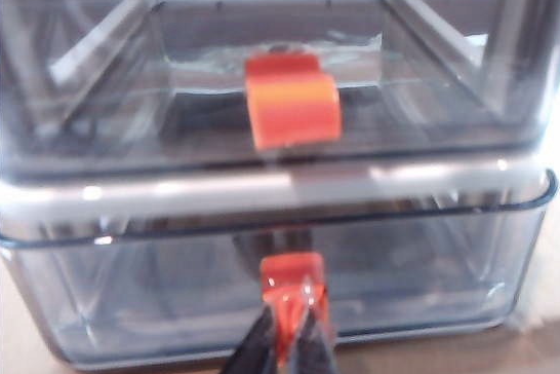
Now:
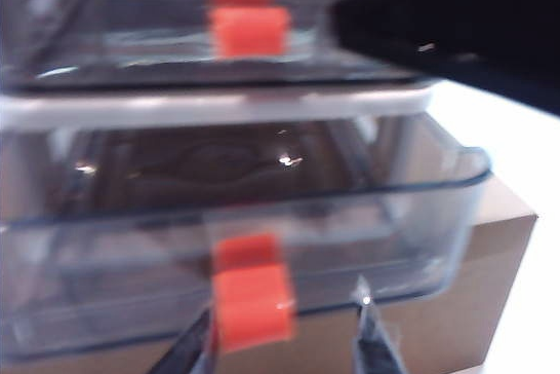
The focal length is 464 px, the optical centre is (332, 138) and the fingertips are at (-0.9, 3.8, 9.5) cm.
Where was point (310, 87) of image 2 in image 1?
[371, 161]
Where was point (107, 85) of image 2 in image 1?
[127, 170]
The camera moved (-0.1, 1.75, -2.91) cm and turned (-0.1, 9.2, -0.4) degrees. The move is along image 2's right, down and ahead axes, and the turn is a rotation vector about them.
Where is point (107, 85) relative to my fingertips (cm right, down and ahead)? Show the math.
Same point in image 1: (127, 170)
Lens distortion: small
With the camera's turn undone = (127, 170) rotated by (0.1, -9.2, 0.4) degrees = (30, 170)
Disparity in y = 170 - 85 = 85 px
Pixels from centre = 170 - 138 = 32 px
Depth = (focal length × move down - pixels from centre × move ahead) / disparity = (464 × 1.75 - 32 × (-2.91)) / 85 = (812 - (-93.12)) / 85 = 905.12 / 85 = 10.6 cm
Right of the camera = (x - centre x) × depth / focal length = (107 - 332) × 10.6 / 464 = -5.1 cm
Down from the camera = (y - centre y) × depth / focal length = (85 - 138) × 10.6 / 464 = -1.2 cm
From the fingertips = (right, down, depth) - fingertips = (-5.1, -1.2, 10.6) - (-0.9, 3.8, 9.5) = (-4.2, -5.0, 1.1) cm
Would the fingertips close on that exact spot? no
